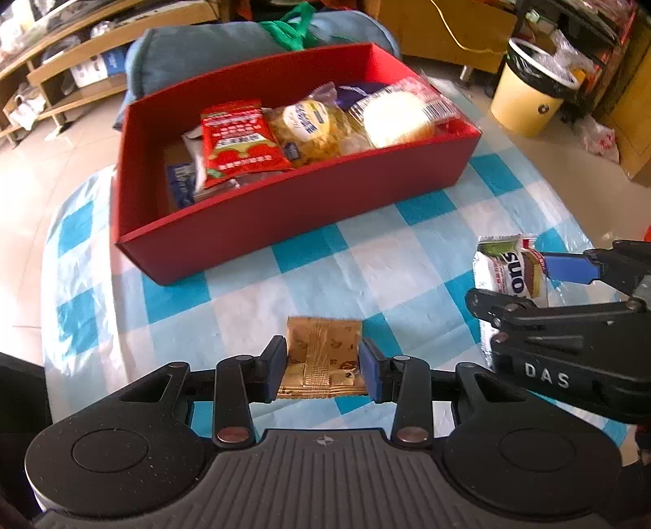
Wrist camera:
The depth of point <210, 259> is 21.6 cm.
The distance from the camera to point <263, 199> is 18.3 cm.
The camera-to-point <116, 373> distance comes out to 18.5 cm.
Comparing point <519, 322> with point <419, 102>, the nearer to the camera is point <519, 322>.
